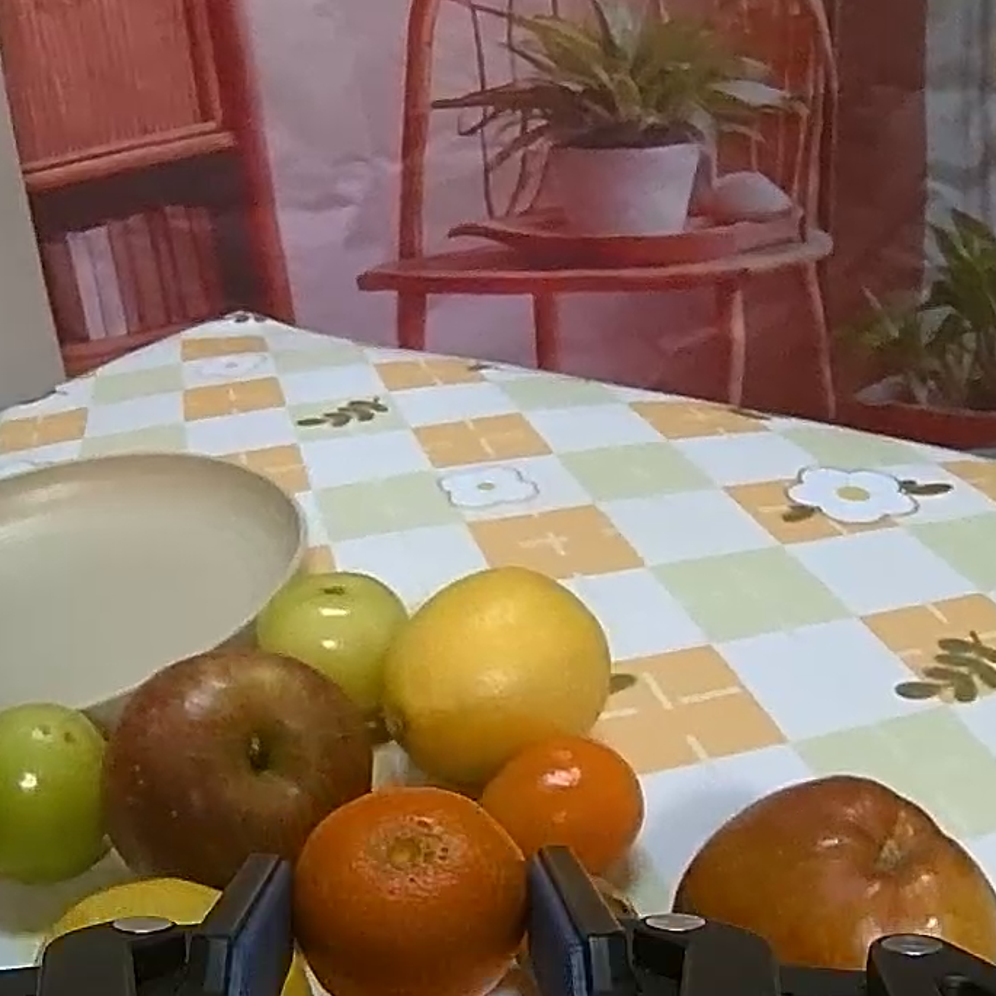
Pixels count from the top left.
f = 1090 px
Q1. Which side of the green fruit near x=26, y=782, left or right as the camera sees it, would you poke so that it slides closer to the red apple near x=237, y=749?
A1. Left

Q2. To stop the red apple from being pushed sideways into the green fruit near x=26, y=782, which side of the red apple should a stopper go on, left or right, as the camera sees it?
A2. Left

